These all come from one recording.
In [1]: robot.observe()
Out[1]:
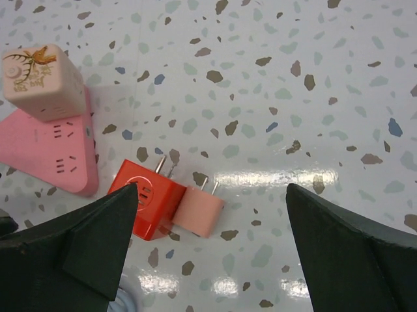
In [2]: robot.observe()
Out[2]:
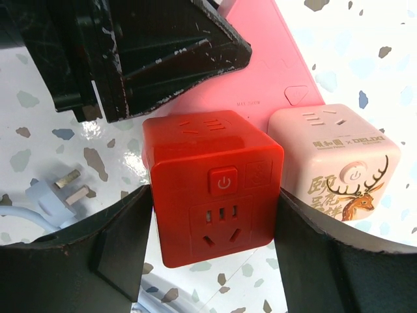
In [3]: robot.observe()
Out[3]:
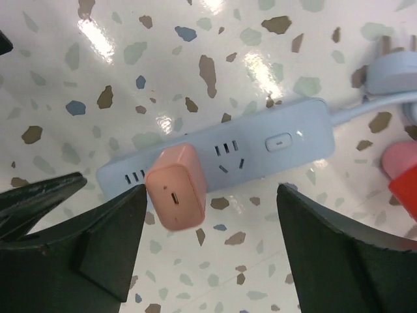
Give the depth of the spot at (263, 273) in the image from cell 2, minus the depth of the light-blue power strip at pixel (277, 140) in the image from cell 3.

0.076 metres

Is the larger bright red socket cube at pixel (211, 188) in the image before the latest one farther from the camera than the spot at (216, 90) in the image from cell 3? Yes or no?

No

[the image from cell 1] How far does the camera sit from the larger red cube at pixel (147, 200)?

0.234 metres

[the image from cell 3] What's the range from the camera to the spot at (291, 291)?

0.252 metres

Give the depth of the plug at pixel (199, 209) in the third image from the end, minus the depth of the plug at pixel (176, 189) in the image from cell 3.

0.112 metres

